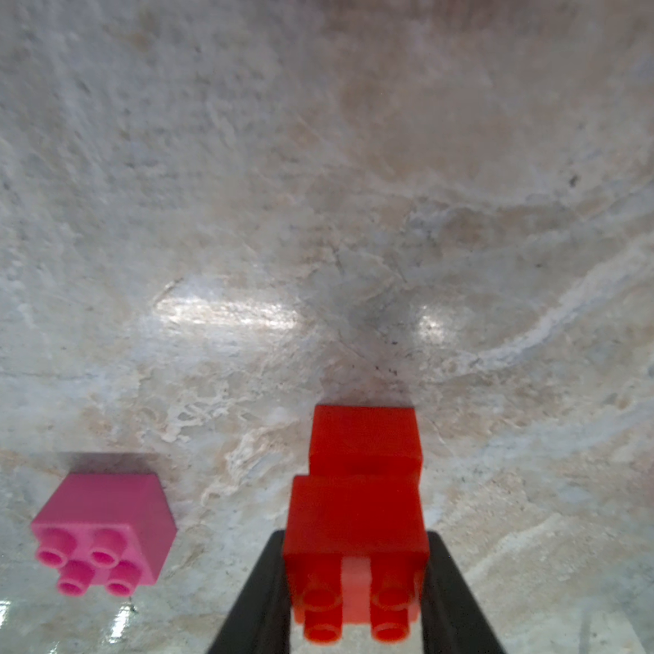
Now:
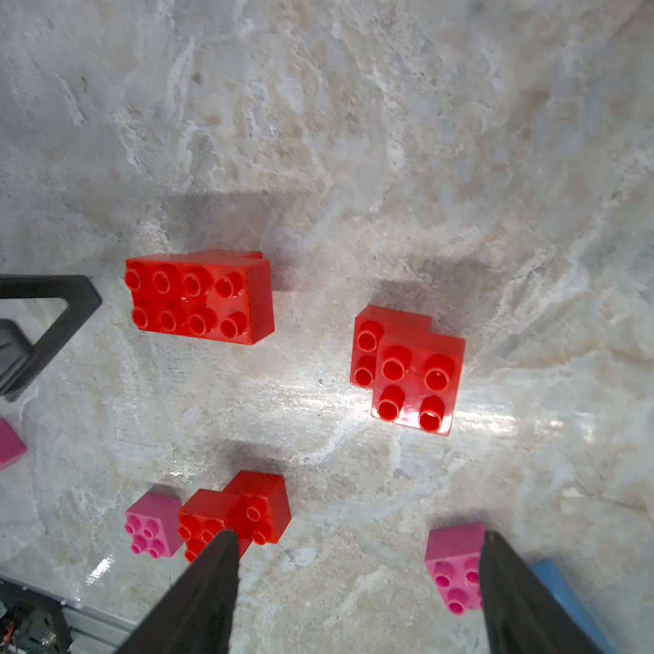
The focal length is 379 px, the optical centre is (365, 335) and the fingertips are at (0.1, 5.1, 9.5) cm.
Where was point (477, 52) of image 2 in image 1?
out of view
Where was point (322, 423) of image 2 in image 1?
[539, 283]
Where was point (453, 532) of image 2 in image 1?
out of view
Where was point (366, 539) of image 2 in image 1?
[544, 482]
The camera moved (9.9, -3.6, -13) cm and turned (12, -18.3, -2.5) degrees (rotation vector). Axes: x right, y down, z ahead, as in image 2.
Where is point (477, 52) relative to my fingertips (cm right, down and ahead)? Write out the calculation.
Match in image 1: out of view, so can't triangulate
Depth ≈ 14.1 cm
Right of the camera ≈ 4.2 cm
Down from the camera ≈ -9.9 cm
Offset = (right, down, depth) - fingertips = (4.2, -9.9, 14.1) - (0.1, 5.1, 9.5) = (4.1, -15.0, 4.6) cm
Between the fingers? no
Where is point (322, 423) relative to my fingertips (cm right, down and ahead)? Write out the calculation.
Match in image 1: (539, 283)
Lens distortion: small
Without the rotation = (539, 283) rotated by (-12, 18.3, 2.5) degrees = (717, 373)
Disparity in x = 717 - 322 = 395 px
Pixels from centre = 717 - 365 = 352 px
Depth = (focal length × move right - pixels from centre × move ahead) / disparity = (379 × 9.9 - 352 × (-13)) / 395 = (3752.1 - (-4576)) / 395 = 8328.1 / 395 = 21.1 cm
Right of the camera ≈ -2.4 cm
Down from the camera ≈ 4.5 cm
Offset = (right, down, depth) - fingertips = (-2.4, 4.5, 21.1) - (0.1, 5.1, 9.5) = (-2.5, -0.6, 11.6) cm
Between the fingers? no
